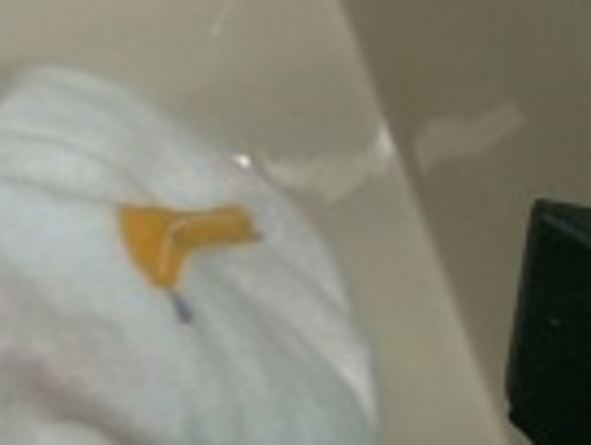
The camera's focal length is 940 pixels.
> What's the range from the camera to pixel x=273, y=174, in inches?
Approximately 7.8 inches.
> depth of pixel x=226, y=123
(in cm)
Approximately 19.8 centimeters.
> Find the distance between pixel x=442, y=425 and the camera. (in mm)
I'd estimate 192 millimeters.
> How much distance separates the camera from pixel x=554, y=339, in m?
The camera is 0.098 meters from pixel x=554, y=339.
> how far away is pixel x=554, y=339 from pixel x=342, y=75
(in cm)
Looks like 11.7 centimeters.
